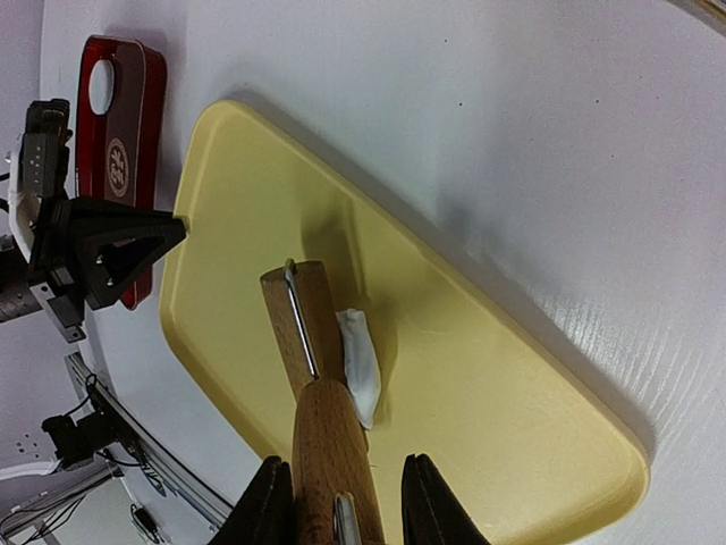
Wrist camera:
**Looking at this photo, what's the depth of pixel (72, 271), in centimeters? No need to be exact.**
approximately 20 centimeters

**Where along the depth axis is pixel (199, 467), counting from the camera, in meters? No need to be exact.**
approximately 0.40 meters

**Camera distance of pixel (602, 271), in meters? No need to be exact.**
approximately 0.11 meters

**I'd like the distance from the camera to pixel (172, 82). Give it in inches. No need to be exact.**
approximately 8 inches

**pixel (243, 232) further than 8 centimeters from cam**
yes

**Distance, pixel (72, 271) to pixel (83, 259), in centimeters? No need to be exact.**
approximately 1 centimeter

